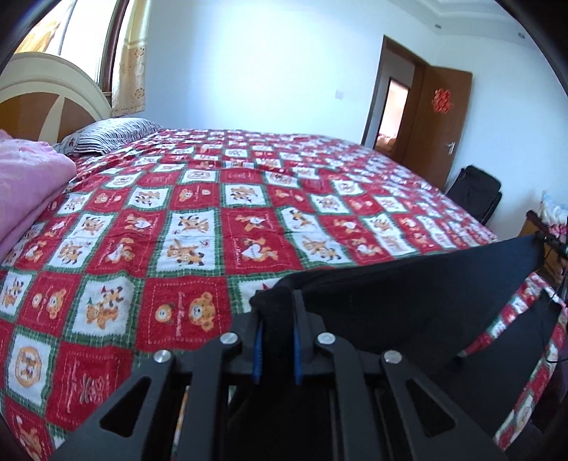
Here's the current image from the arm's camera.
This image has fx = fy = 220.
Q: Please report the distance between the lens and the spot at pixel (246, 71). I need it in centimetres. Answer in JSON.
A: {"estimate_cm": 161.1}
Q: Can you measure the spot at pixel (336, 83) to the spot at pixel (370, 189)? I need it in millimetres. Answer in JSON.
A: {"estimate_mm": 2034}
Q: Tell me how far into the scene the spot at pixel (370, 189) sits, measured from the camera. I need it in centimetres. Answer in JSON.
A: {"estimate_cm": 57.4}
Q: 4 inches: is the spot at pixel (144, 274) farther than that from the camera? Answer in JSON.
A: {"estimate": true}
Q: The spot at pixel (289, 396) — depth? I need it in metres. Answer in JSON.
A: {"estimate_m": 0.086}
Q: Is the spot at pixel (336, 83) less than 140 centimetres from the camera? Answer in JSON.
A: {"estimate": false}
